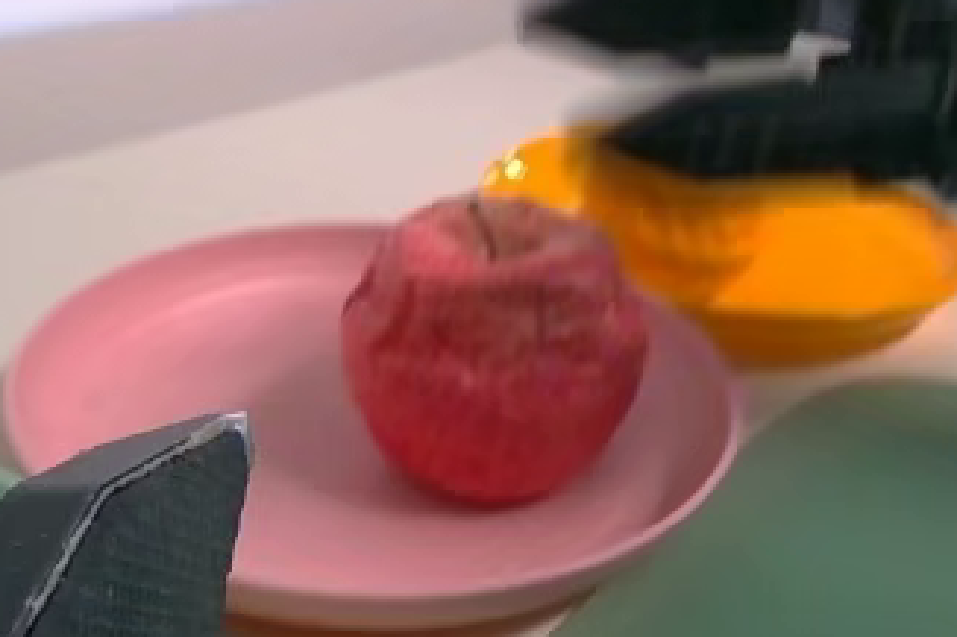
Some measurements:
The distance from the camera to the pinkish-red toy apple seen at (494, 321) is 28.4 centimetres.
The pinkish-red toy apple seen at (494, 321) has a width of 7.8 centimetres.
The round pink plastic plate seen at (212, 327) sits 37.2 centimetres from the camera.
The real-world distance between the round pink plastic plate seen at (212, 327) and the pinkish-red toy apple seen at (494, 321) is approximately 12.9 centimetres.
